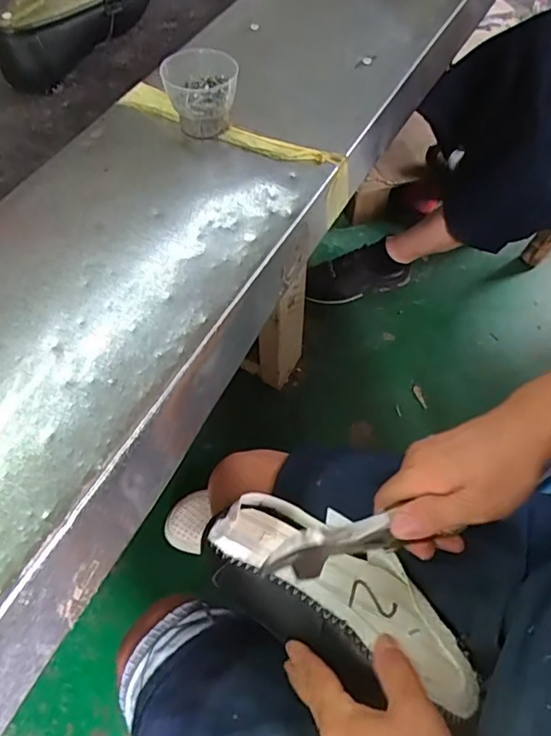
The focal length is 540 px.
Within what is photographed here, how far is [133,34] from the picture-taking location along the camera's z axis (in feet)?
2.095

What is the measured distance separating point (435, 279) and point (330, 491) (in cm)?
92.3

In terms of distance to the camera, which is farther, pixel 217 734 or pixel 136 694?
pixel 136 694

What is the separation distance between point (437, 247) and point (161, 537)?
76.9 centimetres

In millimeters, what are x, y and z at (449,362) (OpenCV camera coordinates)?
(376, -12, 1160)

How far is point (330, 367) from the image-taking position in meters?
1.145

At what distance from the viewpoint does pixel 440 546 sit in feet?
1.323

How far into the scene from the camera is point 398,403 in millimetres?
1104

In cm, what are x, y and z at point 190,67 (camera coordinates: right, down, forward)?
(-7.3, -25.9, 46.6)

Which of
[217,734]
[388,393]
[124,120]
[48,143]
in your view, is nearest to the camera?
[217,734]

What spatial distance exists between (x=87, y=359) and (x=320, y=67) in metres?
0.383

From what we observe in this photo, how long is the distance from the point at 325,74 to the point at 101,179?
25.7 cm

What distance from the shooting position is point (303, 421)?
108.4 centimetres

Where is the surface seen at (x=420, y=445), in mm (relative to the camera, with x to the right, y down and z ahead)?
(103, 55, 386)

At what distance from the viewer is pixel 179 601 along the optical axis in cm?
48.7

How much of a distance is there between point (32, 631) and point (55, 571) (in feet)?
0.107

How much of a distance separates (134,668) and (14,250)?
352 millimetres

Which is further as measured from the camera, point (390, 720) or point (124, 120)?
point (124, 120)

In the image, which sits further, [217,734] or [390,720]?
[217,734]

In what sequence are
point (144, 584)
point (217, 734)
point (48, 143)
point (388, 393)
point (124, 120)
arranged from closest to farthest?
1. point (217, 734)
2. point (124, 120)
3. point (48, 143)
4. point (144, 584)
5. point (388, 393)

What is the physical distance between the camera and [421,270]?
126.8cm

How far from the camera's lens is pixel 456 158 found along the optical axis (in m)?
1.216

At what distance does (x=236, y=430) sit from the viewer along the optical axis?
3.538 feet
